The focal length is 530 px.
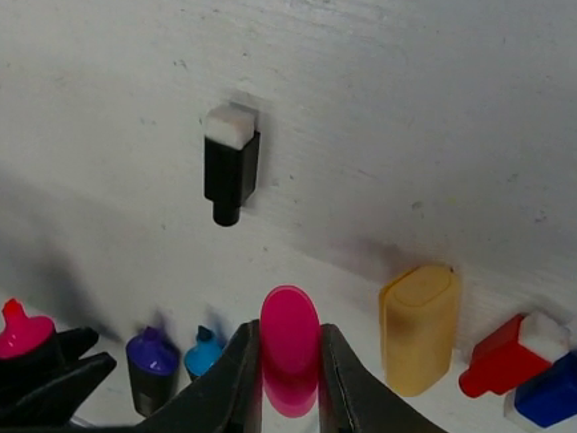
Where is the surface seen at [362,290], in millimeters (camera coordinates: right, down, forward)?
(25, 25, 174)

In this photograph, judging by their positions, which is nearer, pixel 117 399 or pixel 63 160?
pixel 63 160

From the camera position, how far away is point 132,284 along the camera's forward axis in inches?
9.42

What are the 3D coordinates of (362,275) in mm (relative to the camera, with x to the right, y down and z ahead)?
(24, 19, 169)

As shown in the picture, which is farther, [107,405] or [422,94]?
[107,405]

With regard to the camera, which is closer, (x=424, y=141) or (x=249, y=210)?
(x=424, y=141)

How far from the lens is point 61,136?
194 mm

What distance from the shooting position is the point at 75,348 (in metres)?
0.275

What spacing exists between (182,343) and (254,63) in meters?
0.159

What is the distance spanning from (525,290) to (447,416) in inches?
3.00

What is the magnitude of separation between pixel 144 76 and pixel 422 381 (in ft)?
0.412

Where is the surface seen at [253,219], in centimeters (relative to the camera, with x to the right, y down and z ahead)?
(-1.2, 0.1, 17.6)

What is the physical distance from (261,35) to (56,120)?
0.097m

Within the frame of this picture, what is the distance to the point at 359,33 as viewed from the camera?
0.395 feet

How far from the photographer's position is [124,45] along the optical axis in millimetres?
154

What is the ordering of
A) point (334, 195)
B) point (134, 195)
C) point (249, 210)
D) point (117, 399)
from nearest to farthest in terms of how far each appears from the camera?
1. point (334, 195)
2. point (249, 210)
3. point (134, 195)
4. point (117, 399)

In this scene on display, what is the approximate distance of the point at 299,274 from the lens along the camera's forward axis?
7.19 inches

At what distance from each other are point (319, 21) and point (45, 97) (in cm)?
11.2

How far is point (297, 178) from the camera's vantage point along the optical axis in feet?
0.513

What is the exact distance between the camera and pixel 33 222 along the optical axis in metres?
0.244

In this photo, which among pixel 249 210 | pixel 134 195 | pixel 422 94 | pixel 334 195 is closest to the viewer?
pixel 422 94

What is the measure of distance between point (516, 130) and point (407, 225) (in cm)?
4.2

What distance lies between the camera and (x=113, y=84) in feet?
0.544
